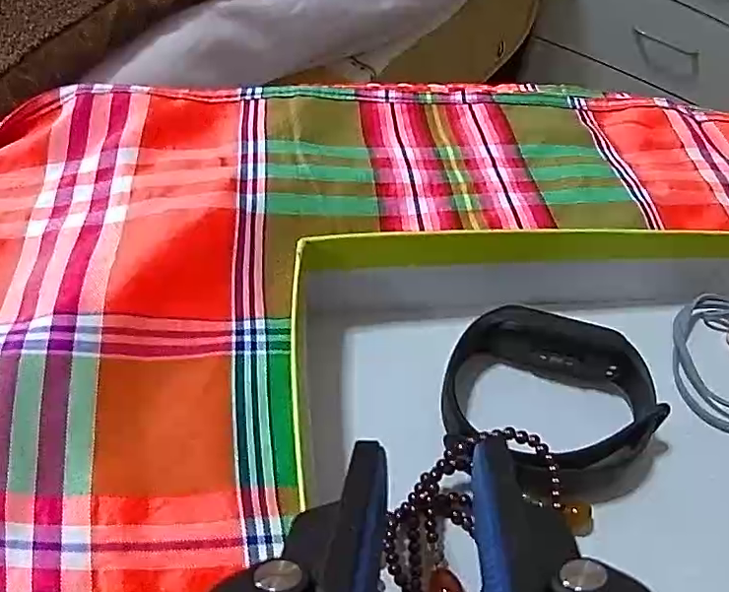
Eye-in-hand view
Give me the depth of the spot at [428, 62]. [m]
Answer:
It's roughly 0.629 m from the lens.
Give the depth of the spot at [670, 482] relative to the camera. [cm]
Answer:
The spot at [670, 482] sits about 16.1 cm away.
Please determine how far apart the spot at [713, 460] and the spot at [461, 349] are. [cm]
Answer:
roughly 9.2 cm
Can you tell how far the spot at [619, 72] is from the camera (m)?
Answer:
It's about 0.807 m away.
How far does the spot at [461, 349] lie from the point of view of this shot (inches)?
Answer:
It's 6.7 in away.
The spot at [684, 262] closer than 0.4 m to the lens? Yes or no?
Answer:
yes
